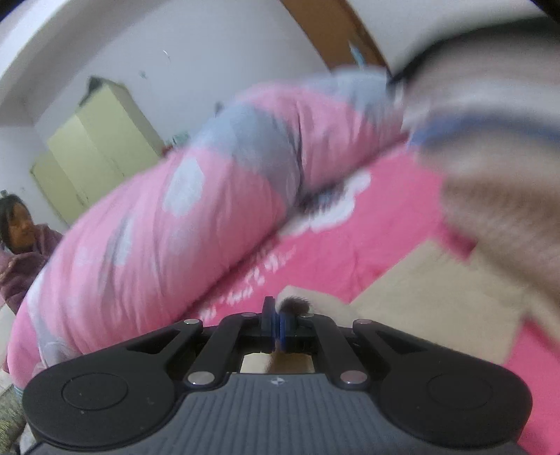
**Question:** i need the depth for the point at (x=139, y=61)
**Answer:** 1.663 m

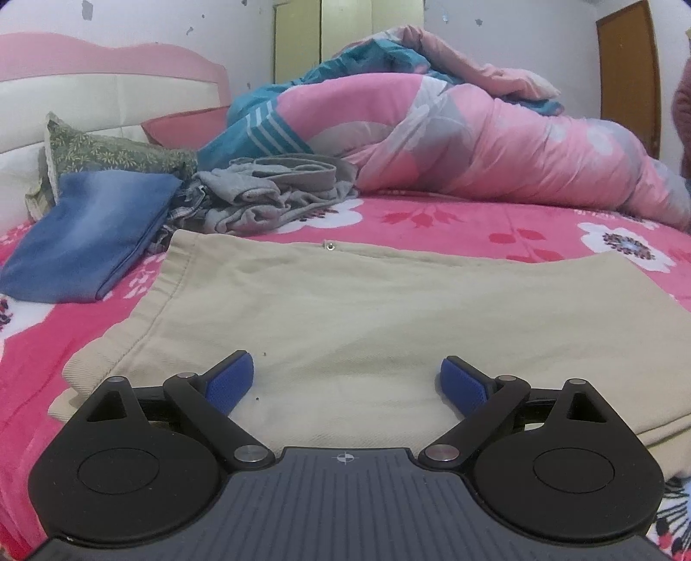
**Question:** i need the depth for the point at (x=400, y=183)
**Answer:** 0.605 m

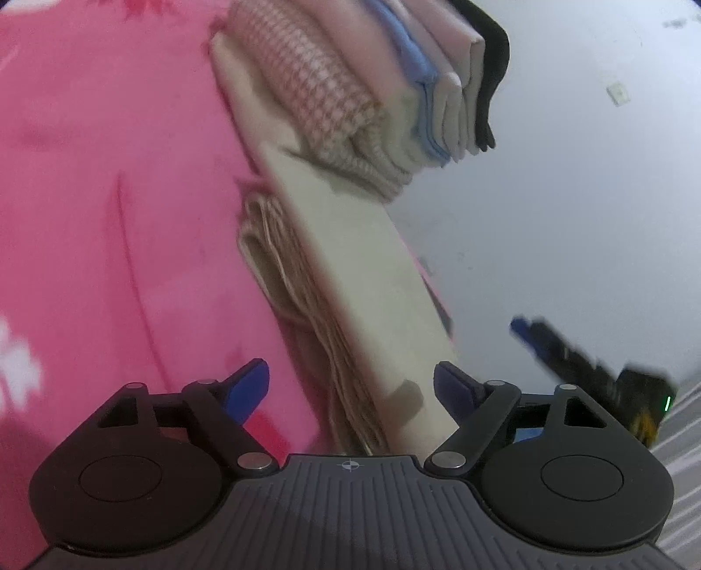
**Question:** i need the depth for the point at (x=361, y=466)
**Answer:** 0.061 m

